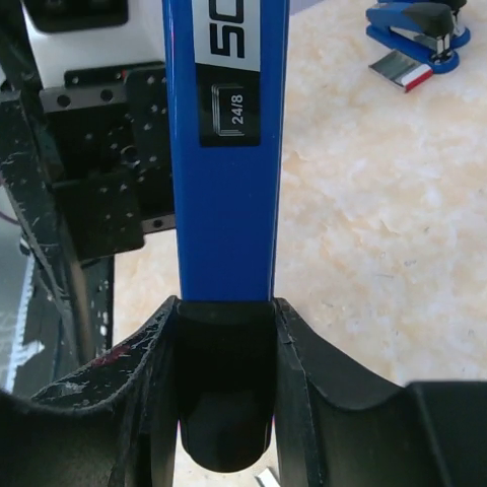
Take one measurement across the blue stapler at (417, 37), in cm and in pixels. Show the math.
True span ≈ 11.9 cm
Opposite edges: (371, 37), (469, 37)
Span in pixels = 469 - 371 = 98 px
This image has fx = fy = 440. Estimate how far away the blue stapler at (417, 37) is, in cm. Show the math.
Depth = focal length × true span / span in pixels = 440 × 11.9 / 98 = 53.4 cm
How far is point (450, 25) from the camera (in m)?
0.475
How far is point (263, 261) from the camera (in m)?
0.114
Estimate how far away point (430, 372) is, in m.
0.336
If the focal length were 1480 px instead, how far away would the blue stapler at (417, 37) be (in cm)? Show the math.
Depth = focal length × true span / span in pixels = 1480 × 11.9 / 98 = 179.7 cm
